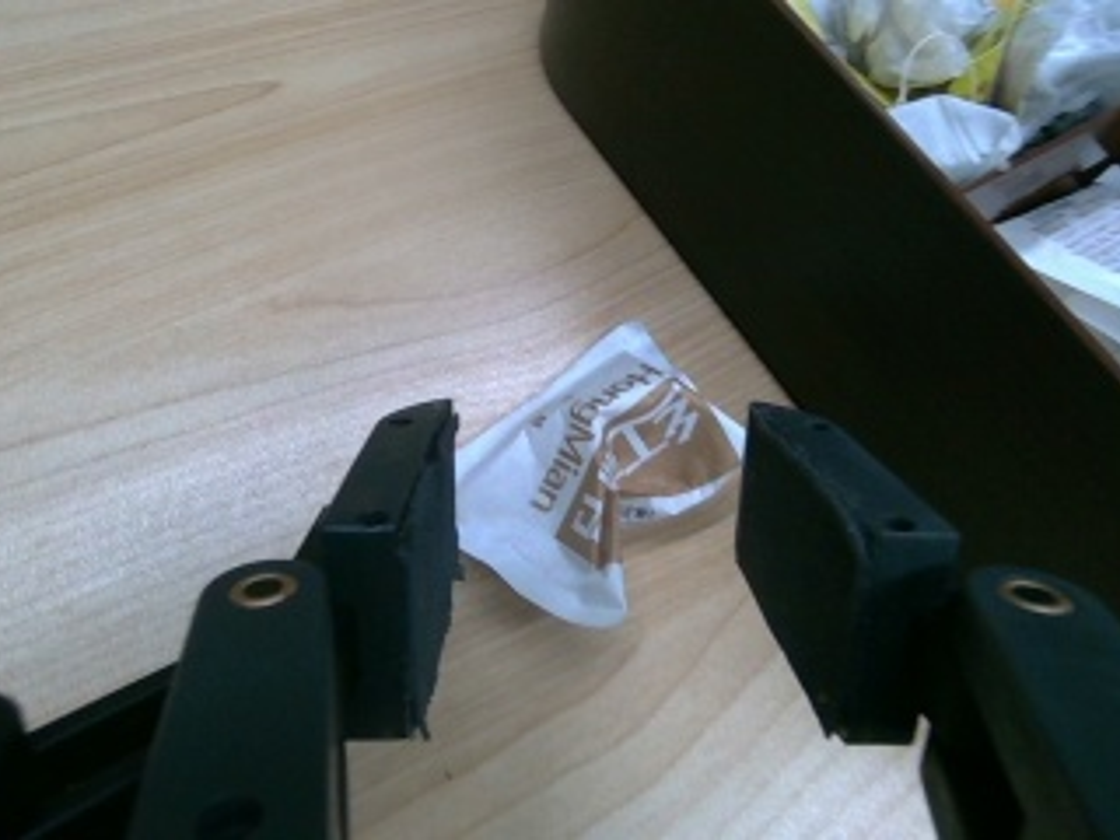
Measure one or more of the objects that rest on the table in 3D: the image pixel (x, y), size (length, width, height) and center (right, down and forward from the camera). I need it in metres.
- white brown tea packet: [621, 442], [0.059, 0.041, 0.018], [0.009, 0.009, 0.148] m

